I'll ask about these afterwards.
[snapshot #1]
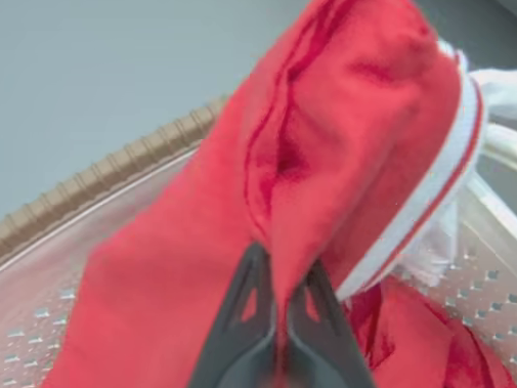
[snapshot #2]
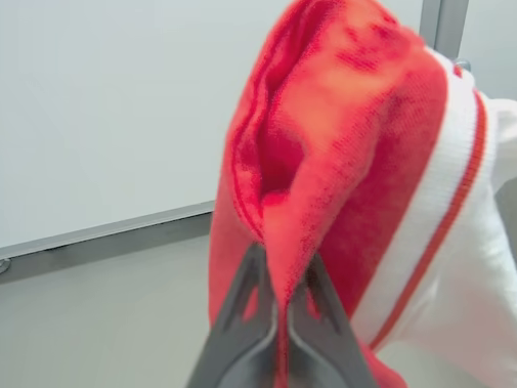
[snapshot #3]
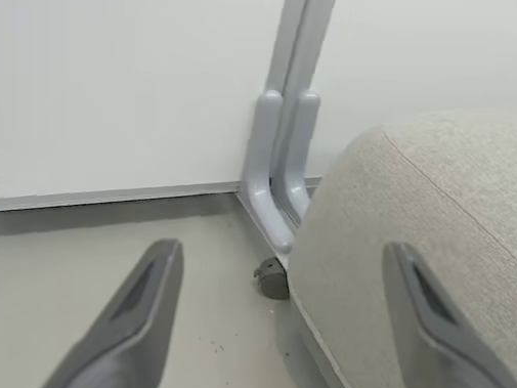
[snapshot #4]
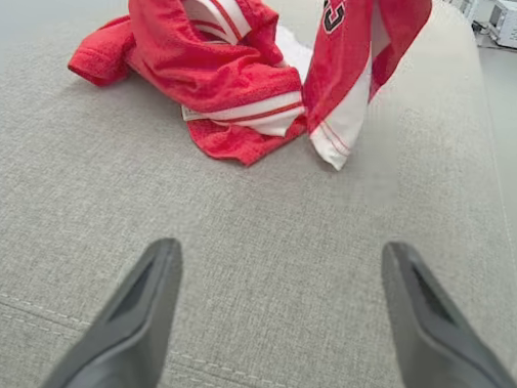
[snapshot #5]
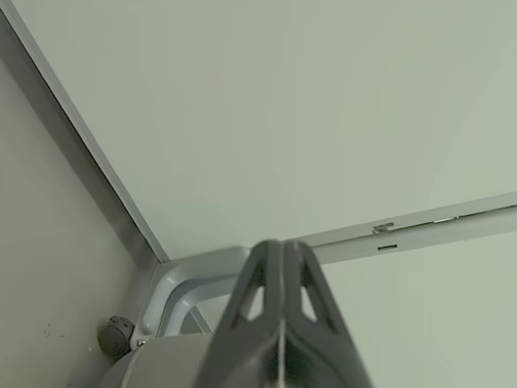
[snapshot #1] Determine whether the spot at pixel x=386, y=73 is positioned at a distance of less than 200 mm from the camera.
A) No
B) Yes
B

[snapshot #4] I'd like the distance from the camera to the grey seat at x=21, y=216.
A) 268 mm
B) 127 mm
A

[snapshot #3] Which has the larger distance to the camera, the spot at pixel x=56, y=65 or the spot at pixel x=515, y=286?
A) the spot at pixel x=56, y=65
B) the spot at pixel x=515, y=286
A

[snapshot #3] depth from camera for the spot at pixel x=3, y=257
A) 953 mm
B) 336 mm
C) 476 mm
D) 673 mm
D

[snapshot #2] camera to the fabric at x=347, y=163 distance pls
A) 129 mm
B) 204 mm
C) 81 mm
C

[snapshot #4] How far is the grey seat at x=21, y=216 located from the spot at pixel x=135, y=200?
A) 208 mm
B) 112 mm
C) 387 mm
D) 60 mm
D

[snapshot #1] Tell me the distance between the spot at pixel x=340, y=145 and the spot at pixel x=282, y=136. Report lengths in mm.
15 mm

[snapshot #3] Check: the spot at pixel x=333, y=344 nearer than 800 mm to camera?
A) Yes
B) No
A

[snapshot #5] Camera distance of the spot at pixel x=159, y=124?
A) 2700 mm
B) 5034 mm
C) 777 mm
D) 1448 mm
C

